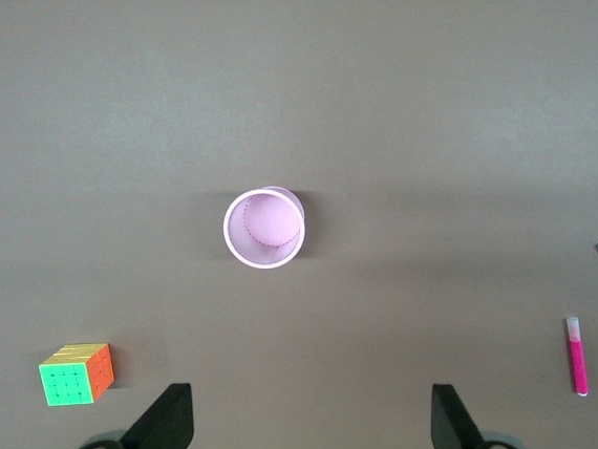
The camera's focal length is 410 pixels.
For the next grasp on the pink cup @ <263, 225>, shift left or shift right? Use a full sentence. Relative to my fingers, the pink cup @ <263, 225> is on my left.
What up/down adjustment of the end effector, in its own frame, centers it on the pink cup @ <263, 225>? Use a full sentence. The TCP, moving up or down in gripper coordinates to center on the pink cup @ <263, 225>, needs to go 0.070 metres up.
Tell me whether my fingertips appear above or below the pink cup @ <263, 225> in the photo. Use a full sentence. In the photo, the fingertips are below the pink cup @ <263, 225>.
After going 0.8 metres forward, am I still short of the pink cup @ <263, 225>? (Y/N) N
